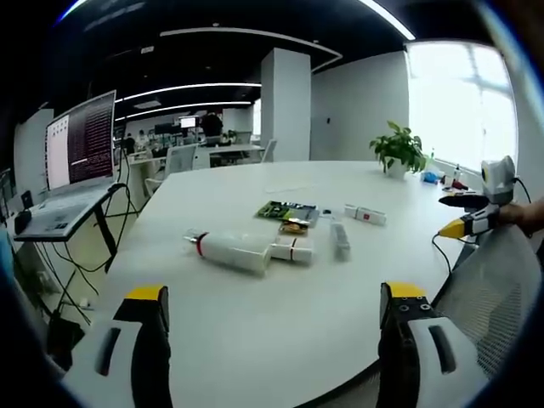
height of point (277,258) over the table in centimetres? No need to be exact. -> 0 cm
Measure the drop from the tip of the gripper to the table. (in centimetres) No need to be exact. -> 12 cm
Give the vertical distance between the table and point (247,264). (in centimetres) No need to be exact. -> 2 cm
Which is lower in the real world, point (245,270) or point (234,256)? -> point (245,270)
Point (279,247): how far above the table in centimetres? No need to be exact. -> 3 cm
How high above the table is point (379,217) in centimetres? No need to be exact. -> 2 cm
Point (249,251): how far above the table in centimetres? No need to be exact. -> 4 cm
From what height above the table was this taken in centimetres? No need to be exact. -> 21 cm
